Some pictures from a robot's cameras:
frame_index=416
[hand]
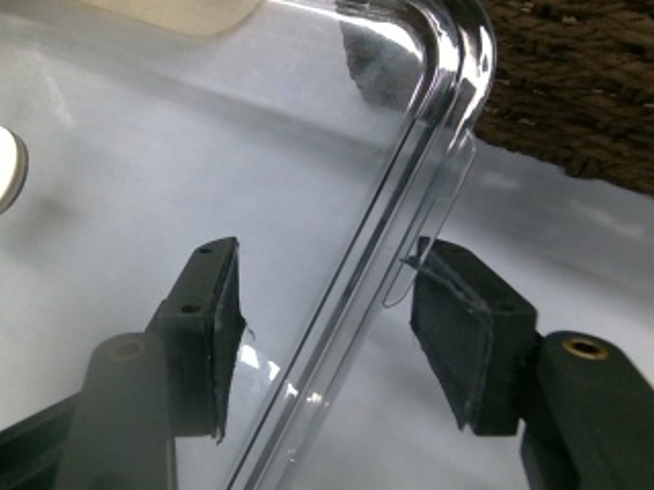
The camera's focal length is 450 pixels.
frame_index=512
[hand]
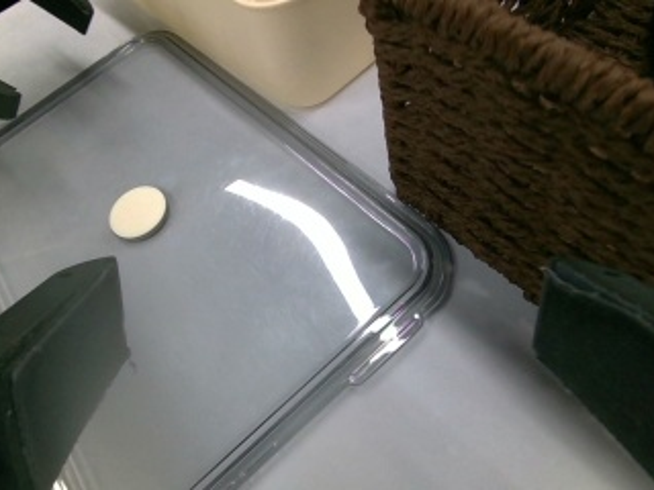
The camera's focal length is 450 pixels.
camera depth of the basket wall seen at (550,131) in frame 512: 12.3 cm
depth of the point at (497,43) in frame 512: 11.2 cm
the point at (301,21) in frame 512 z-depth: 21.5 cm
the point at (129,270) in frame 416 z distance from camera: 15.8 cm
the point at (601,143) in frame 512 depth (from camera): 11.2 cm
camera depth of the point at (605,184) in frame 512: 12.2 cm
